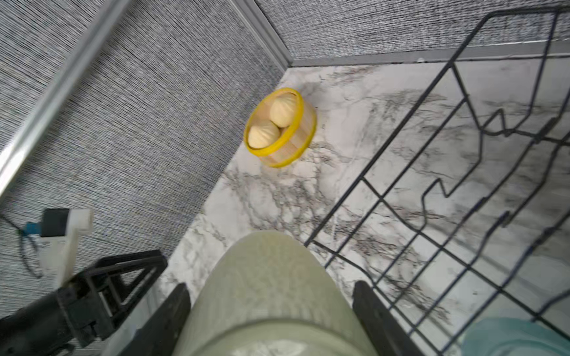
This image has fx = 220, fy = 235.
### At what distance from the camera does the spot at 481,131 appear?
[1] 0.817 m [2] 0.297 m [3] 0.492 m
2

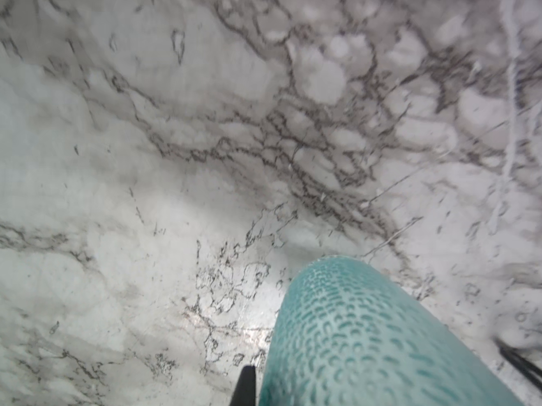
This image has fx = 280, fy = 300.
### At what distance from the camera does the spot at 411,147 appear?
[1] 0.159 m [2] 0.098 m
1

